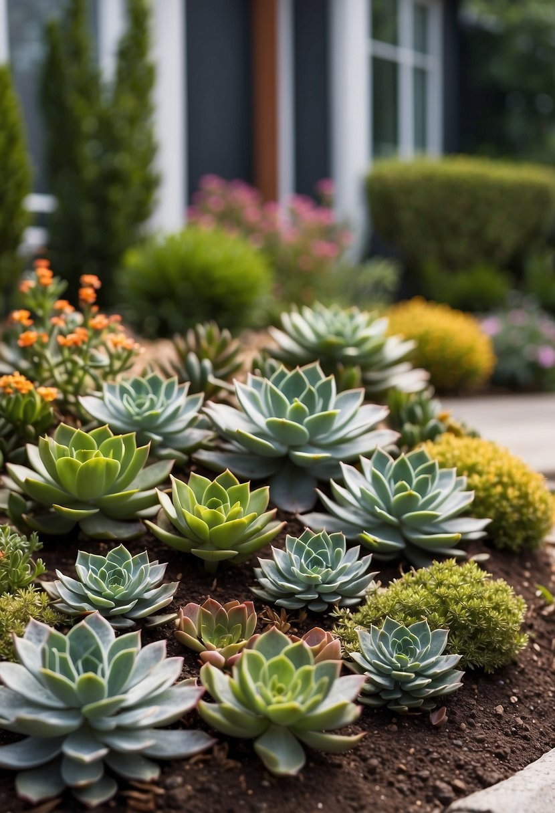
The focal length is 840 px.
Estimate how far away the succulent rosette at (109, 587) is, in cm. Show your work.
Edges: (48, 595), (177, 582)
Real size: about 34.7 cm
Apparent size = sqrt((177 - 48)^2 + (595 - 582)^2) = 130 px
Distance = focal length * real size / apparent size = 840 * 34.7 / 130 = 224.2 cm
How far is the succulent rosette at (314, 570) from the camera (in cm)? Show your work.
Edges: (258, 561), (377, 572)
Real size: about 34.6 cm
Apparent size = sqrt((377 - 258)^2 + (572 - 561)^2) = 120 px
Distance = focal length * real size / apparent size = 840 * 34.6 / 120 = 242.2 cm
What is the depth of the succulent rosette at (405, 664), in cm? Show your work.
Edges: (348, 664), (457, 664)
Real size: about 28.5 cm
Apparent size = 457 - 348 = 109 px
Distance = focal length * real size / apparent size = 840 * 28.5 / 109 = 219.6 cm
